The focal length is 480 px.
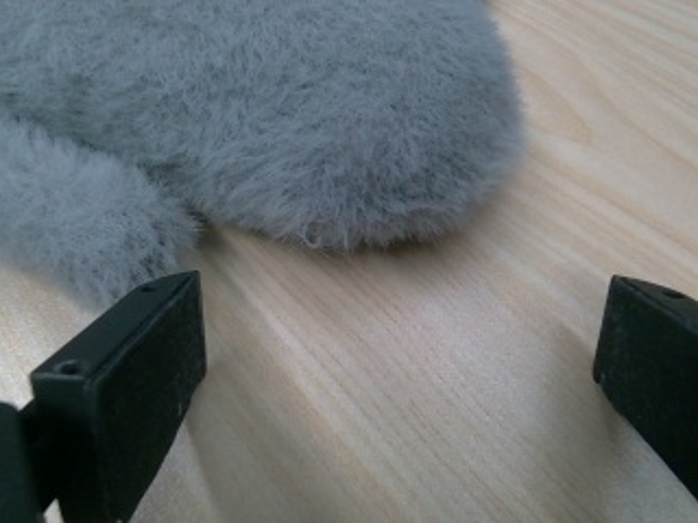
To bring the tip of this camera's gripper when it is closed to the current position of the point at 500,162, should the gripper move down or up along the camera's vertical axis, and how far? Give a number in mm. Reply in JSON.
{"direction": "up", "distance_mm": 29}

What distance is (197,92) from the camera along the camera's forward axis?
0.103m

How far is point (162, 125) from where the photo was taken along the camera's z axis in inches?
4.14

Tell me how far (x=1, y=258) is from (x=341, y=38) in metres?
0.096

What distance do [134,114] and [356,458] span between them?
8.8 cm

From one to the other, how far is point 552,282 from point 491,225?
0.066 feet

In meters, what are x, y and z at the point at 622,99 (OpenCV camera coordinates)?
(0.082, -0.048, 0.139)

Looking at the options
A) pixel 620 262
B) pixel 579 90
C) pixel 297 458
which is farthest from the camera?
pixel 579 90

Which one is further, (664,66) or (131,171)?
(664,66)

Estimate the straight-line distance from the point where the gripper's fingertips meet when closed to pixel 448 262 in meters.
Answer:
0.015

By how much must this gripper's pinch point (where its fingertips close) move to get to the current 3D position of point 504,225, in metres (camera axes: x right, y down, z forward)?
(0.029, -0.015, 0.006)

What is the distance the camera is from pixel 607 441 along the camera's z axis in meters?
0.094

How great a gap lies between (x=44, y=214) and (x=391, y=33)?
0.265ft

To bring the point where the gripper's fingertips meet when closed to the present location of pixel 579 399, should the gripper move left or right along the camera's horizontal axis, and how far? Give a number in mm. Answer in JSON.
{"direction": "right", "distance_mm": 38}

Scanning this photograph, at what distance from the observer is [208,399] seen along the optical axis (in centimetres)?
9.9

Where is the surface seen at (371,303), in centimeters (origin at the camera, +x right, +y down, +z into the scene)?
(0.5, 1.0, 10.9)

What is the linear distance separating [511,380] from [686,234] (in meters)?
0.062

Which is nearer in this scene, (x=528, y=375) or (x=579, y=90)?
(x=528, y=375)

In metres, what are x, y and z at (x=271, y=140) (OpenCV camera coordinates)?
(-0.017, -0.026, 0.102)

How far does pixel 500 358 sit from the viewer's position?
0.336 ft

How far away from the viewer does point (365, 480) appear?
0.091 metres

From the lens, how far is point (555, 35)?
0.153 m

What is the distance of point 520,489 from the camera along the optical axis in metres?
0.090

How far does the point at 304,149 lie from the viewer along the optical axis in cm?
10.0

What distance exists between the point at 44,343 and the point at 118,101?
0.184 feet

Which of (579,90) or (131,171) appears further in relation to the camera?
(579,90)

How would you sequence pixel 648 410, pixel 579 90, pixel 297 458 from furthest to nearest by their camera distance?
pixel 579 90 → pixel 297 458 → pixel 648 410
